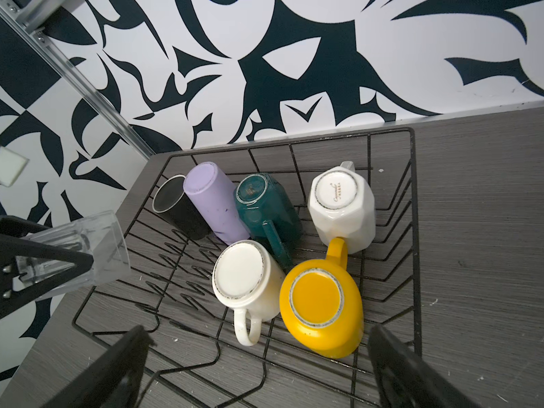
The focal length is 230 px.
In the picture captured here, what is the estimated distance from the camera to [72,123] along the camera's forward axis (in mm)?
626

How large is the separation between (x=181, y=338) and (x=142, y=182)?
0.502 metres

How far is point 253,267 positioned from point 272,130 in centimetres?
41.4

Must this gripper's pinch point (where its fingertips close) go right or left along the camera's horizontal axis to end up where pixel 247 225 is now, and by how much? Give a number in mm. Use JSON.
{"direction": "left", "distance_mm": 30}

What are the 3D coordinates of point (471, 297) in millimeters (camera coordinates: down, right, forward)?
(103, 234, 283)

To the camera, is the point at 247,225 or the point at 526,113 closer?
the point at 247,225

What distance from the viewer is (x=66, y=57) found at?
0.585m

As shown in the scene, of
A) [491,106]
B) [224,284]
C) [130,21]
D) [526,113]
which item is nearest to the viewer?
[224,284]

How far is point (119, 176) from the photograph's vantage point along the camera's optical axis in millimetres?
749

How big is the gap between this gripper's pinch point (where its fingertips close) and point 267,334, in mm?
273

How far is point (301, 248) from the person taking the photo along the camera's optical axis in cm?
36.9

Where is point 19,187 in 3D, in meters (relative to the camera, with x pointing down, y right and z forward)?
(-0.038, -0.627, 0.528)

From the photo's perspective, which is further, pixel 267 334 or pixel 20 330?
pixel 20 330

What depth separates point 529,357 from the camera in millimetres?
243

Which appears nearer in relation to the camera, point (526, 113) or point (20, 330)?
point (526, 113)

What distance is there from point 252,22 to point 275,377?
548 millimetres

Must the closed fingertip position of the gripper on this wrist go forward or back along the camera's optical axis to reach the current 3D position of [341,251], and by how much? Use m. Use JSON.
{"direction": "forward", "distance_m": 0.165}

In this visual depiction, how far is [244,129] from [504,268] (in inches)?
21.93

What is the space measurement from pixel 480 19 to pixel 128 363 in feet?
1.772

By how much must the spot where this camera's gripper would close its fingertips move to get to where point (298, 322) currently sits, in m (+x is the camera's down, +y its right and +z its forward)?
(0.053, 0.030, 0.122)

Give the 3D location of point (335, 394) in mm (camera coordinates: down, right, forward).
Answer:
(212, 75, 274)

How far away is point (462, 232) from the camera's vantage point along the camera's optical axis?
12.73 inches

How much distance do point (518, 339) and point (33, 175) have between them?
0.942 metres

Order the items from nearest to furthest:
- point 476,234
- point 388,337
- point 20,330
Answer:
point 388,337 < point 476,234 < point 20,330

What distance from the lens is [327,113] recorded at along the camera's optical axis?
527 mm

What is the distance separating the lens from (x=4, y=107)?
50.5cm

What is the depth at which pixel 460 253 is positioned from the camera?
0.311m
